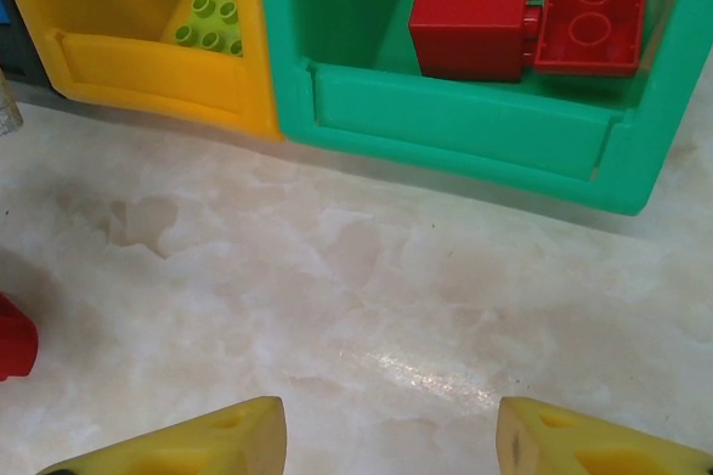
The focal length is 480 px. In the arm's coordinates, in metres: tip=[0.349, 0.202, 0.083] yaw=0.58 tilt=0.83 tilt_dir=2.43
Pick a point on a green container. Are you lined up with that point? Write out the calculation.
Green container: pixel (587, 141)
Spot straight below the gripper: (452, 415)
Error right in the picture ≈ 0.047 m
Error up in the picture ≈ 0.071 m
Picture right, in the arm's axes = (cos(yaw), sin(yaw)) = (cos(0.58), sin(0.58)) = (0.836, 0.548)
Picture up, in the arm's axes = (-sin(yaw), cos(yaw)) = (-0.548, 0.836)
Move = error right * picture right + error up * picture up = 0.047 * (0.836, 0.548) + 0.071 * (-0.548, 0.836) = (0.000, 0.085) m
Target = tip + move = (0.349, 0.202) + (0.000, 0.085) = (0.349, 0.287) m
Length of the move = sqrt(0.000^2 + 0.085^2) = 0.085 m
Lined up (within 0.02 m)? 0.085 >= 0.02, so no
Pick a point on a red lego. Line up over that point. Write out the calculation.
Red lego: pixel (474, 20)
Spot straight below the gripper: (452, 415)
Error right in the picture ≈ 0.020 m
Error up in the picture ≈ 0.124 m
Picture right, in the arm's axes = (cos(yaw), sin(yaw)) = (cos(0.58), sin(0.58)) = (0.836, 0.548)
Picture up, in the arm's axes = (-sin(yaw), cos(yaw)) = (-0.548, 0.836)
Move = error right * picture right + error up * picture up = 0.020 * (0.836, 0.548) + 0.124 * (-0.548, 0.836) = (-0.051, 0.115) m
Target = tip + move = (0.349, 0.202) + (-0.051, 0.115) = (0.298, 0.317) m
Length of the move = sqrt((-0.051)^2 + 0.115^2) = 0.126 m
Lined up before moving (within 0.02 m)? 0.126 >= 0.02, so no
